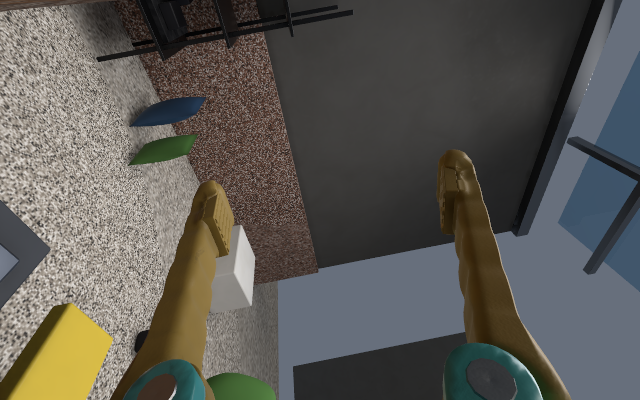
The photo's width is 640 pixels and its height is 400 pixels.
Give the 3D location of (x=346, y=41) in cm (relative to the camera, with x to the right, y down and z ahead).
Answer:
(20.3, -121.3, 221.6)

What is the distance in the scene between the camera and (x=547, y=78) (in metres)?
2.594

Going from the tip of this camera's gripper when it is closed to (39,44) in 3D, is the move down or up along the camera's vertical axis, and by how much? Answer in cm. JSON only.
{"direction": "up", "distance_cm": 66.4}

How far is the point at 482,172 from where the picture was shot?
3.135 meters

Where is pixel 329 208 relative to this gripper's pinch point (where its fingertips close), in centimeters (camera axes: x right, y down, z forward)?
(9.8, 10.0, 299.0)

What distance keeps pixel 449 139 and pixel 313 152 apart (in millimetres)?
1343

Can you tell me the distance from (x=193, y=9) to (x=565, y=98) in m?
3.181

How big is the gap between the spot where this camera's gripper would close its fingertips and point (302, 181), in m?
2.752

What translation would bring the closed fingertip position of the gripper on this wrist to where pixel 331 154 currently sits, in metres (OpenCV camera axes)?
(0.105, -0.430, 2.600)

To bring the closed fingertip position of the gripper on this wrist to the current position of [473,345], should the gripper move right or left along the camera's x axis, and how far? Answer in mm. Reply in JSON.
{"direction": "right", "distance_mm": 30}

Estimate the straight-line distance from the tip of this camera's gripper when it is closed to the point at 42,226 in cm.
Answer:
141.6

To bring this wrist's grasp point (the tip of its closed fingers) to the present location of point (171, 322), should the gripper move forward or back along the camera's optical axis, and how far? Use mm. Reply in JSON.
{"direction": "back", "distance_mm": 85}

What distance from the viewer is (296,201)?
298.1 centimetres

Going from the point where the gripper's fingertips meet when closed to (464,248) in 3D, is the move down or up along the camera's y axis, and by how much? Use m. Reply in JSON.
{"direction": "down", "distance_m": 0.024}

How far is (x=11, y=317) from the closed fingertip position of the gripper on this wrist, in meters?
1.323

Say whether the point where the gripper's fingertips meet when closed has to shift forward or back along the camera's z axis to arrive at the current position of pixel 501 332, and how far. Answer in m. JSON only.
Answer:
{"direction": "back", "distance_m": 0.104}

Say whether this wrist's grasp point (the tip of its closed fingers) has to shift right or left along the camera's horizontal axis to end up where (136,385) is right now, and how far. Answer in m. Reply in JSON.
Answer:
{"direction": "left", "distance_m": 0.051}

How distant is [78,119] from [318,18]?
4.355 feet

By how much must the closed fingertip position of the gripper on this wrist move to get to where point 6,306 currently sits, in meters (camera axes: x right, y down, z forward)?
(-1.015, 0.350, 0.756)

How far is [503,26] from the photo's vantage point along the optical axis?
2.292 m
